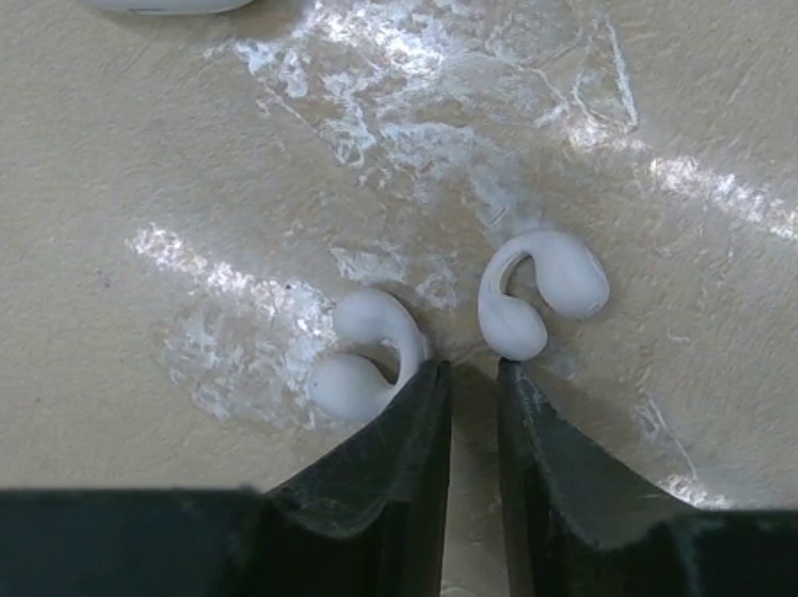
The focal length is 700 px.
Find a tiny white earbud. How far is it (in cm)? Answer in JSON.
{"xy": [573, 281], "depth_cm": 14.2}
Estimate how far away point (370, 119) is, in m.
0.15
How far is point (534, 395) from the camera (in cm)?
11.9
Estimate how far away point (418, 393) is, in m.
0.12
